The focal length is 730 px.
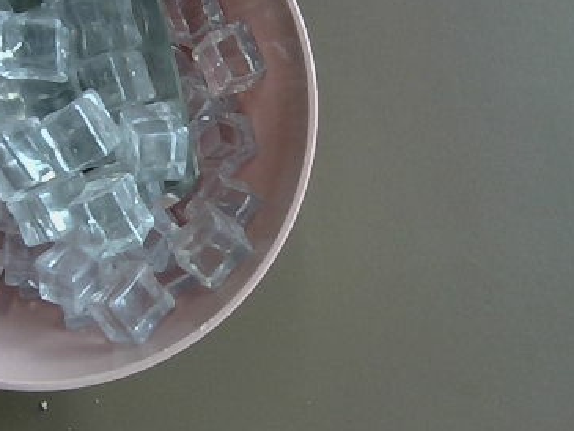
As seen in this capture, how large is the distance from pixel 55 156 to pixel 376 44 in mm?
178

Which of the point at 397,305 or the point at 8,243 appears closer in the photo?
the point at 8,243

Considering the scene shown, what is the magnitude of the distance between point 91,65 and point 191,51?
2.25 inches

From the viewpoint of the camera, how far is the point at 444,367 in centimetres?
37.4

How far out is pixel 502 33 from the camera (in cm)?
37.3

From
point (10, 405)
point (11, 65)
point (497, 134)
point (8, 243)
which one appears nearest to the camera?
point (11, 65)

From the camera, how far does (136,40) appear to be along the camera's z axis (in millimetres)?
261

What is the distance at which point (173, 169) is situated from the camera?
26.5cm

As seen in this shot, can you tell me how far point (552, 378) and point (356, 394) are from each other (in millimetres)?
99

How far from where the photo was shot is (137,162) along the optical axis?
0.858 feet

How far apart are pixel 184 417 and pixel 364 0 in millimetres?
223

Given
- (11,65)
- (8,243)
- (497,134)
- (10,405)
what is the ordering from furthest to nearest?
(497,134), (10,405), (8,243), (11,65)

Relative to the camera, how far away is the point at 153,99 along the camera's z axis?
0.866 ft

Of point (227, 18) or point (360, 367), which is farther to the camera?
point (360, 367)

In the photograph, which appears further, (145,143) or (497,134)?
(497,134)

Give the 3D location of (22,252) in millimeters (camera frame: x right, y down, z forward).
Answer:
(-107, 15, 286)

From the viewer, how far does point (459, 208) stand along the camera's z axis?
1.222 feet

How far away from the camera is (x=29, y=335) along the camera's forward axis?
28.8 centimetres

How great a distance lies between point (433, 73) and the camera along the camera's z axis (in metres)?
0.37

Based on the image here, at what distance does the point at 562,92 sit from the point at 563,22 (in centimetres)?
3.5

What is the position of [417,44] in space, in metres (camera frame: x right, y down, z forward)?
(0.064, -0.085, 0.367)

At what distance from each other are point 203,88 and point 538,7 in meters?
0.18

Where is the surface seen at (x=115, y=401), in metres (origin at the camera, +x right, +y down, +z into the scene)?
(-0.084, 0.091, 0.351)
